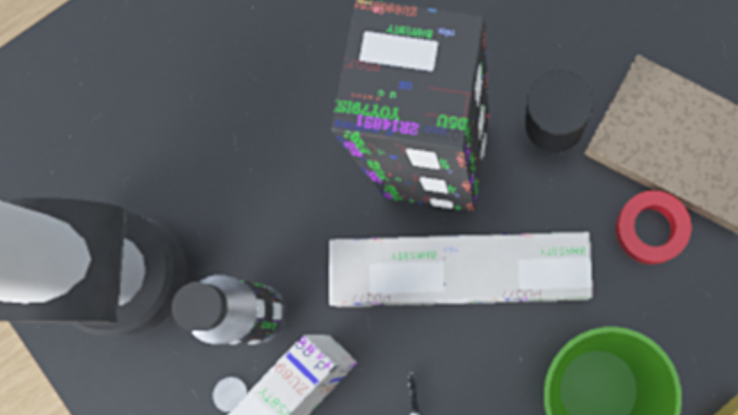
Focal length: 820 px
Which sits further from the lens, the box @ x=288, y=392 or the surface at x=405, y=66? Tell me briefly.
The box @ x=288, y=392, by depth.

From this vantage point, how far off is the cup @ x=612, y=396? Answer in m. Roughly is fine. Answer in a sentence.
Its depth is about 0.59 metres.

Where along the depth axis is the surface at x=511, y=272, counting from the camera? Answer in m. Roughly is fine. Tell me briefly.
0.58 metres from the camera.

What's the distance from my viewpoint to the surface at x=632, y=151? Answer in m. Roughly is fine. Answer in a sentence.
The depth is 0.60 metres.

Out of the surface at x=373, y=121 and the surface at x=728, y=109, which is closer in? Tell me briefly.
The surface at x=373, y=121.

